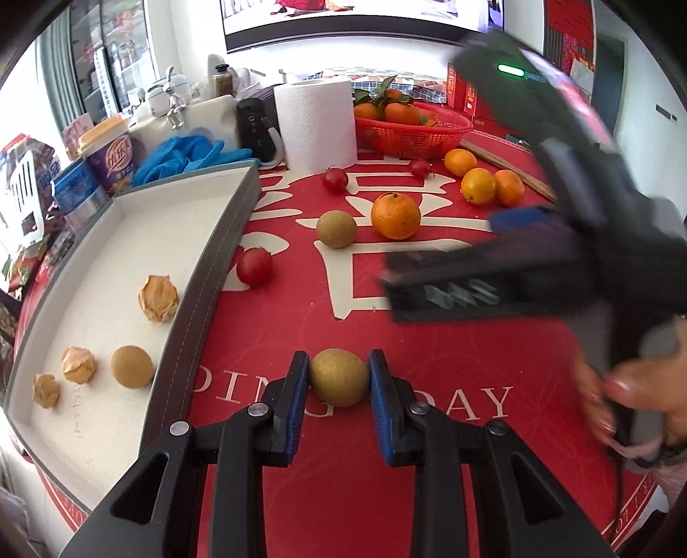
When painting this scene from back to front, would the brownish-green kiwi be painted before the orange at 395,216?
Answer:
No.
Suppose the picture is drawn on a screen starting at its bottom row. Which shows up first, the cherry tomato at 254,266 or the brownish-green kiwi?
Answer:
The brownish-green kiwi.
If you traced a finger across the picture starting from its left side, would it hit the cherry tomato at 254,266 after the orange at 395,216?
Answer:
No.
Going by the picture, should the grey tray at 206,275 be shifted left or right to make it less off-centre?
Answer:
Right.
